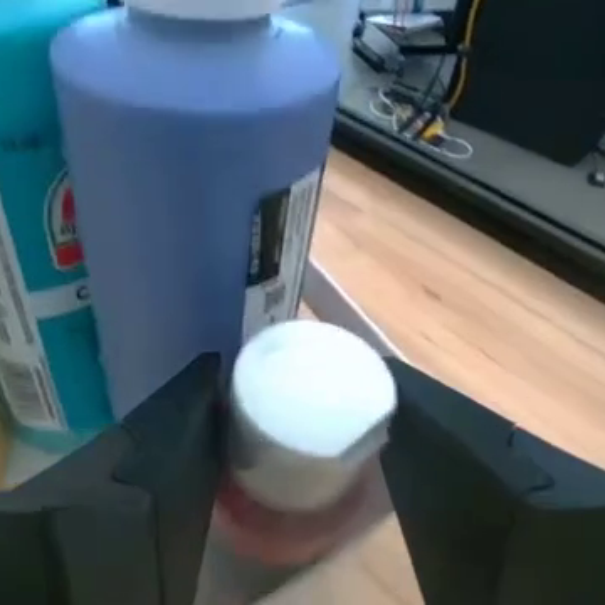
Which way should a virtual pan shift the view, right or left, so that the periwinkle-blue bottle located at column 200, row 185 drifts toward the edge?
right

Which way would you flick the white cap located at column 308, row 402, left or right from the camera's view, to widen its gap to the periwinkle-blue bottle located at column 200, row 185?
right

